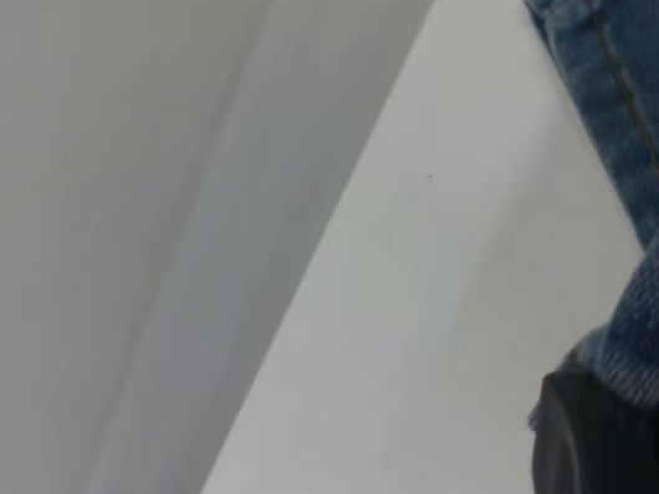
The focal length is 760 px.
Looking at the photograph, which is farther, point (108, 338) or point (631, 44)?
point (108, 338)

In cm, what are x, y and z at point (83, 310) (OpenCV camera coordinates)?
(-11.8, 3.1, 36.6)

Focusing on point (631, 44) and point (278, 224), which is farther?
point (278, 224)

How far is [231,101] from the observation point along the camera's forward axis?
0.357 m

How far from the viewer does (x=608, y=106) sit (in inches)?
10.21

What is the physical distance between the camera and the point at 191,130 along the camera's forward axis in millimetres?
354

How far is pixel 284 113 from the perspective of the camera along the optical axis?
0.354 m

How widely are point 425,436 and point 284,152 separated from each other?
0.147 m

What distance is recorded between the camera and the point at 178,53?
33.2 cm

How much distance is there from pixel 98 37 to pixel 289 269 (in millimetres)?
129

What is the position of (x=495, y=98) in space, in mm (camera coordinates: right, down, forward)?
(61, -55, 282)

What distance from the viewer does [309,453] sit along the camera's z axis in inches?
12.62

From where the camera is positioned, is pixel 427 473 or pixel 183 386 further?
pixel 183 386

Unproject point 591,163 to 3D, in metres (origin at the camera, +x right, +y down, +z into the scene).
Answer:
(0.087, -0.028, 0.255)

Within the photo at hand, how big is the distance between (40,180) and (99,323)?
8.6 centimetres

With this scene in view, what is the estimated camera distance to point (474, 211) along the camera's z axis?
28.2 cm

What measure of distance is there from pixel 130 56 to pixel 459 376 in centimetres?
18.6

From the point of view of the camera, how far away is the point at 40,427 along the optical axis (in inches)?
15.26

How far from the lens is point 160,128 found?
34.4 cm

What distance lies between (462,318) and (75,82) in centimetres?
17.9

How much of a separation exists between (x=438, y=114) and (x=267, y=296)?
0.405ft
